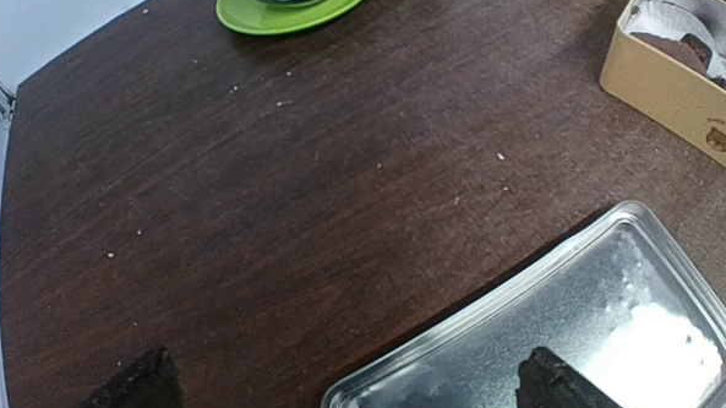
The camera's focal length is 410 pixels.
Answer left or right: which side of the tan box @ [640, 74] is the hand on in the photo?
left

what's the camera-frame offset from the tan box @ [640, 74] to the metal tray @ [616, 300] (left/right, up/down, forward/back)? (Unit: inches)
left 1.9 in; down 4.8 in; back 1.5 in

